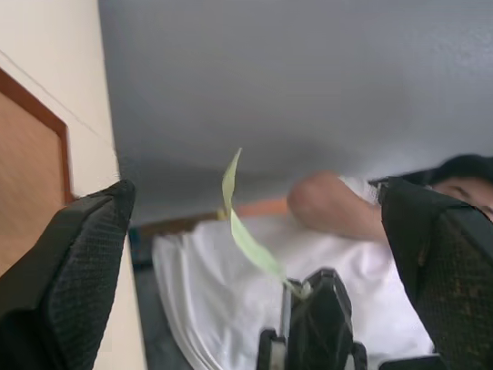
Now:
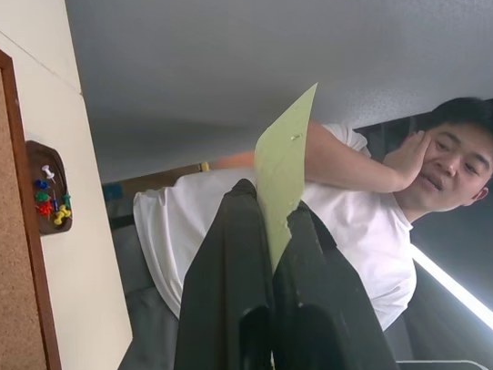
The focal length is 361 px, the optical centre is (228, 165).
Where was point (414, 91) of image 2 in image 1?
[427, 147]
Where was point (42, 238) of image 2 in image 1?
hidden
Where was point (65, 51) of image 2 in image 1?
[104, 110]
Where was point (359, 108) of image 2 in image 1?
[374, 162]
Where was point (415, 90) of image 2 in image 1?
[428, 146]
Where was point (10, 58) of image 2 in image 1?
[65, 125]
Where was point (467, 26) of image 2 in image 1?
[477, 88]
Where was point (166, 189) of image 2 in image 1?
[185, 234]
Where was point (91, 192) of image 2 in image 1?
hidden
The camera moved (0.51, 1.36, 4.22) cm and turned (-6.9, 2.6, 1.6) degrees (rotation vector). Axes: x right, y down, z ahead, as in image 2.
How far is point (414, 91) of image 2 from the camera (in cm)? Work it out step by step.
Same point in image 1: (427, 147)
Lens distortion: small
Without the rotation = (427, 147) rotated by (6.9, -2.6, -1.6) degrees = (408, 99)
Shift in y = 99 - 91 = 8 px, too small to triangulate
Depth by eye: about 100.2 cm
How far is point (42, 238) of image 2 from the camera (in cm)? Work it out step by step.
Same point in image 1: hidden, so can't triangulate
Depth by eye: about 34.6 cm
